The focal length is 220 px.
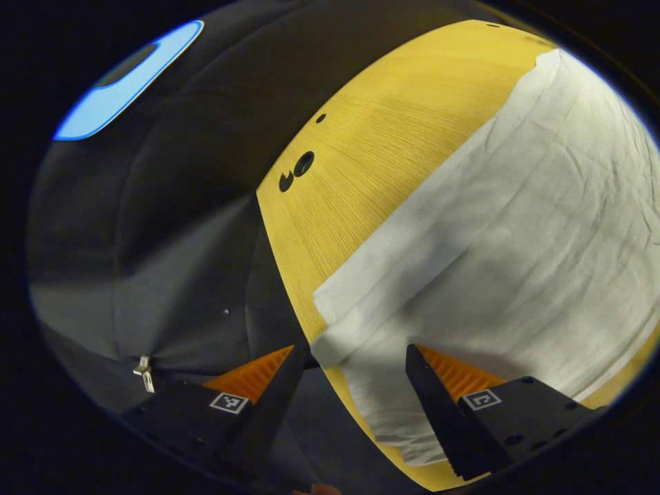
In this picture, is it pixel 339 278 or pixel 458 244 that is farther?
pixel 339 278

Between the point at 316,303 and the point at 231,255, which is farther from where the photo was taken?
the point at 231,255

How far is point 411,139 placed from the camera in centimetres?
21.0

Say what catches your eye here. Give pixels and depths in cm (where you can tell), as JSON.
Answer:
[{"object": "tabletop", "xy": [303, 163]}, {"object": "trousers", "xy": [518, 234], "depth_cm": 11.7}, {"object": "small metal clip", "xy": [143, 370]}]

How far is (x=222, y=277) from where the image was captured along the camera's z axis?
453 millimetres

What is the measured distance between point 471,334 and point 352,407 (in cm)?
14.9

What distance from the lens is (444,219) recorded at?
0.160m

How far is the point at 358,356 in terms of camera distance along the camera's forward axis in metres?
0.182

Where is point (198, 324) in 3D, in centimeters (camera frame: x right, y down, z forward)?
(-30.6, 19.6, 41.0)

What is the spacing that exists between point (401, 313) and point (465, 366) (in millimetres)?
80

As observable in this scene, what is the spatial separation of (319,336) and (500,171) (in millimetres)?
245

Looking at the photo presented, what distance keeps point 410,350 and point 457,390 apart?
0.203 ft

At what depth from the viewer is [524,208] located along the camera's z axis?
0.382 feet

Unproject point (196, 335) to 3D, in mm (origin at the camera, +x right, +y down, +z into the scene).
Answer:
(-312, 223, 402)

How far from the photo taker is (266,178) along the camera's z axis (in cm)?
45.9

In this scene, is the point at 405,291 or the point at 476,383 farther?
the point at 405,291

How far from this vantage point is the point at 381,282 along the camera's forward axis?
0.615 feet

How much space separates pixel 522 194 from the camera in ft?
0.388
